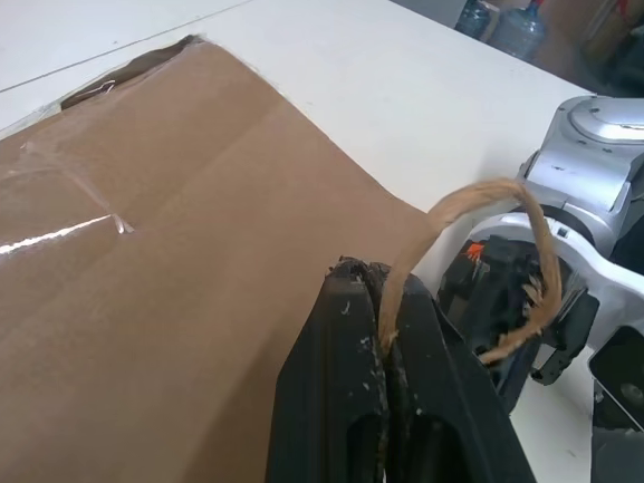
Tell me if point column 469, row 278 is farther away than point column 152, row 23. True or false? False.
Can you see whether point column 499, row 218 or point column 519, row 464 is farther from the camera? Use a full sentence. Ranking point column 499, row 218 and point column 519, row 464 by depth, the farther comes out as point column 499, row 218.
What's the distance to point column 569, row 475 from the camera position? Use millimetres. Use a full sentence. The camera is separated from point column 569, row 475 by 190 mm.
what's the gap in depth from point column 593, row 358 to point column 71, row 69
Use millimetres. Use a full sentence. The range offset of point column 71, row 69 beyond point column 593, row 358 is 128 mm.
